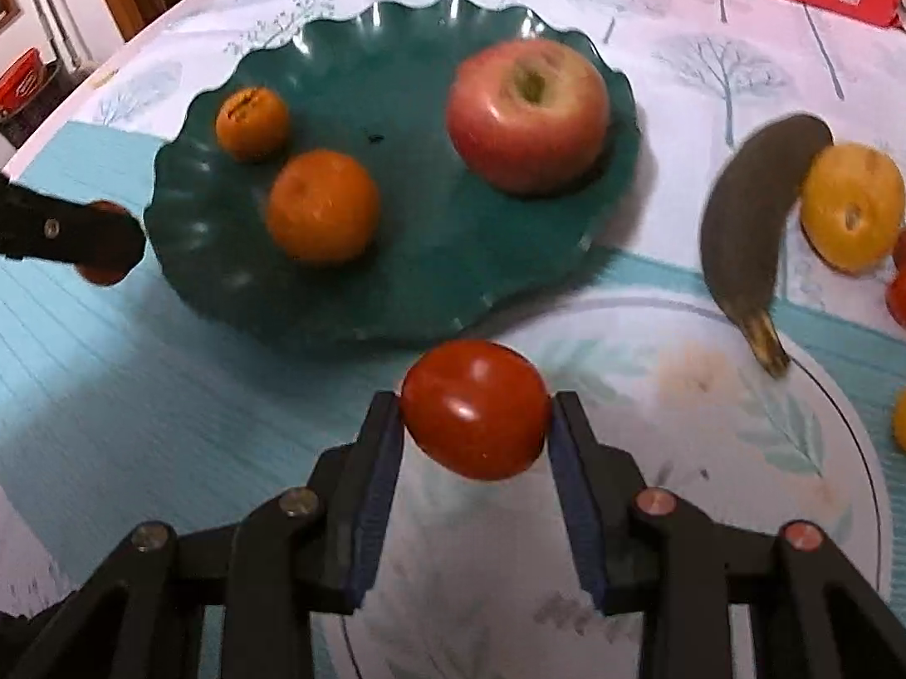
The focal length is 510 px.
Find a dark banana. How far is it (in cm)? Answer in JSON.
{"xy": [746, 217], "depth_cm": 17.6}
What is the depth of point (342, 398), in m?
0.177
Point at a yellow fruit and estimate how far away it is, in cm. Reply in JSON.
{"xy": [854, 204], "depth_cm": 16.3}
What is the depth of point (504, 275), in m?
0.175
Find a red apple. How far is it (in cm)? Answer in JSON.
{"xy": [528, 114], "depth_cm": 17.7}
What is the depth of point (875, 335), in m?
0.168
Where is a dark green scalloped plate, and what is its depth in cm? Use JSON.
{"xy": [381, 283], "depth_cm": 19.2}
